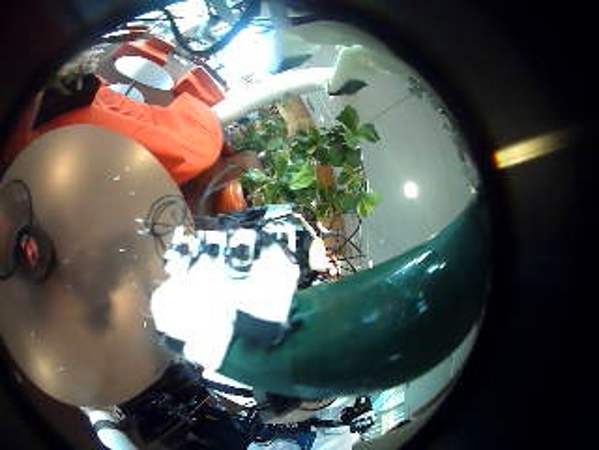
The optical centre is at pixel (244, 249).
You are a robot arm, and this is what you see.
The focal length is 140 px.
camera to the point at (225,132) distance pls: 3.00 m
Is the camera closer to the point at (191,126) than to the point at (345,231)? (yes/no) yes
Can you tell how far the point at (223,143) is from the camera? 2.38 m
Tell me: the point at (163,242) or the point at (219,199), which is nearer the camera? the point at (163,242)
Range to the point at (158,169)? 0.48 m
